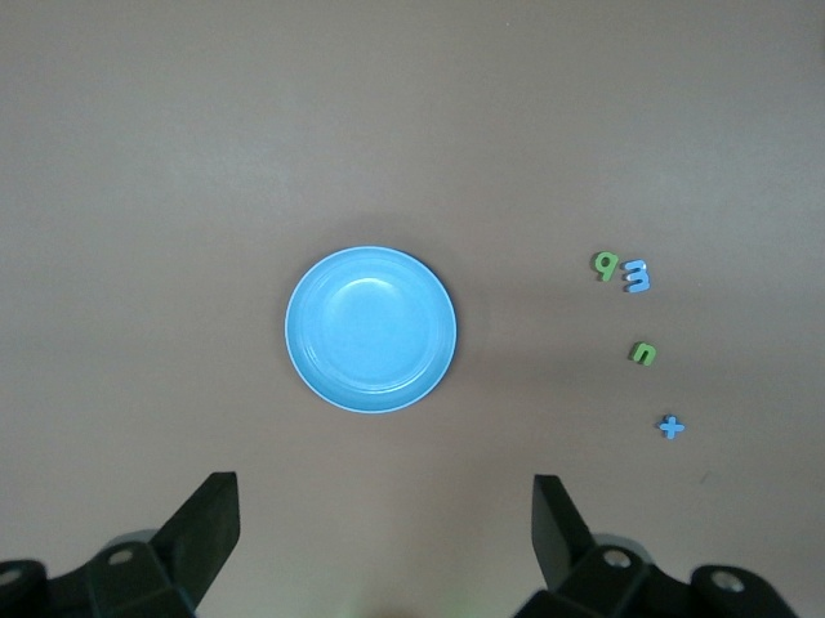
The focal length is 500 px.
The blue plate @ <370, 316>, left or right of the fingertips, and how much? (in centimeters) left: 4.5 centimeters
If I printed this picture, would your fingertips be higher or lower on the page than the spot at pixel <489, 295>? lower
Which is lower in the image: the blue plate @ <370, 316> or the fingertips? the fingertips
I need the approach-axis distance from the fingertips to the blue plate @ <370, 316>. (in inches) approx. 17.2 inches
